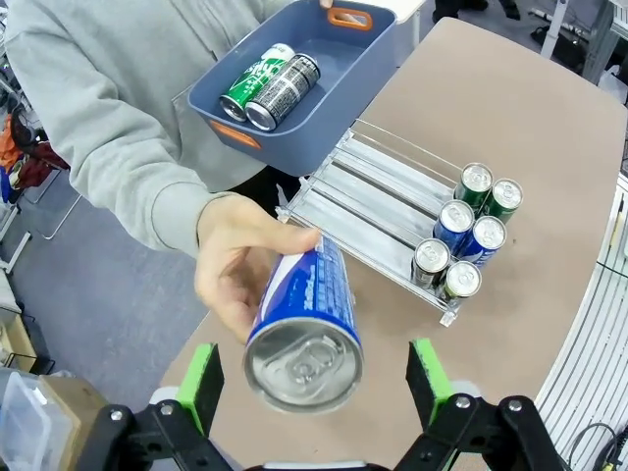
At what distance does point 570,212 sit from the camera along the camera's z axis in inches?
23.17

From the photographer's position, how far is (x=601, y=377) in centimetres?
56.9

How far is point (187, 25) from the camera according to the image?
44.6cm

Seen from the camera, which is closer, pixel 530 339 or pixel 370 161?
pixel 530 339

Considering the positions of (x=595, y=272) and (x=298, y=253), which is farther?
(x=595, y=272)

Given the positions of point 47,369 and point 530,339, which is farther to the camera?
point 47,369

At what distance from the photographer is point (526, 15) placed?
6.316ft

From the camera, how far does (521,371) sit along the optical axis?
51.3 cm

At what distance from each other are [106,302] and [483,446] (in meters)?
2.061

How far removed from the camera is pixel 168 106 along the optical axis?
1.619ft

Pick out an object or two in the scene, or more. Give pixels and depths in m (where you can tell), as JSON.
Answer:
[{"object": "green can", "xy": [253, 81], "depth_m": 0.460}, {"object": "blue-and-white beverage can", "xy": [303, 329]}, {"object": "dark can", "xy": [286, 91], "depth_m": 0.451}, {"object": "dispenser lanes", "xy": [364, 195], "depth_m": 0.675}]

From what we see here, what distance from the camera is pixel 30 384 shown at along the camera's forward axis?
1.102 meters

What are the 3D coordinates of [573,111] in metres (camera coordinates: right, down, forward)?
(0.635, -0.310, 0.662)

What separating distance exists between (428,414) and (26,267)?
2.807 meters

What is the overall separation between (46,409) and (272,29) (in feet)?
5.195

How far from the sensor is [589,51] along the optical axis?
64.16 inches

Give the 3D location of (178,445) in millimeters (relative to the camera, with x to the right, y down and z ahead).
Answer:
(-37, 56, 79)

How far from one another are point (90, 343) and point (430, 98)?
1999 millimetres
